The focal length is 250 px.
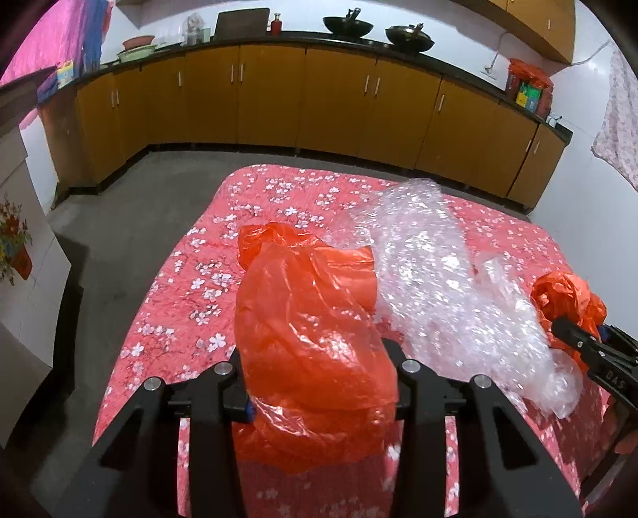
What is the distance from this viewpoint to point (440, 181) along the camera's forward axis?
1.45 metres

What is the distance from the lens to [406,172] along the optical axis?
4.744ft

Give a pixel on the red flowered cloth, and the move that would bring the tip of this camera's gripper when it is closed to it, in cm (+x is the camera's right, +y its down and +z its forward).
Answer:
(224,286), offset (-6.6, -1.5, 3.3)

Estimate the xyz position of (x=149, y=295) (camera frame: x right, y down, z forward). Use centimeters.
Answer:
(-12.4, 2.7, 14.7)

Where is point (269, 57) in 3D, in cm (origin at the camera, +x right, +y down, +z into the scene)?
(-26.3, -108.3, 97.3)

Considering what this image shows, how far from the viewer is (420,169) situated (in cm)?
138.7

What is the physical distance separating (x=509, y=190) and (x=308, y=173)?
1.79 metres

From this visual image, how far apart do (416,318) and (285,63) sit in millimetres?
1413

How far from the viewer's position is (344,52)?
934 millimetres

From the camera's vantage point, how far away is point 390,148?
1.32 meters

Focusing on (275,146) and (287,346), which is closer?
(287,346)

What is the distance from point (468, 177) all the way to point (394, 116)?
0.66m

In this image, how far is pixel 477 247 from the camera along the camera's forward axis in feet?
0.77

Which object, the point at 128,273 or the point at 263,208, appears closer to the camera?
the point at 263,208

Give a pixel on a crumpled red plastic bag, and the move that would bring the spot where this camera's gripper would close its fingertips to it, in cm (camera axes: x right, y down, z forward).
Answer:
(311, 339), offset (-0.2, -1.0, -5.9)

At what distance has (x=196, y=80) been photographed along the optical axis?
1.04 m

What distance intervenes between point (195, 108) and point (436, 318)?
1.67 m

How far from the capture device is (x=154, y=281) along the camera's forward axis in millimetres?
156

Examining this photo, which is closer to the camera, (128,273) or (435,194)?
(435,194)
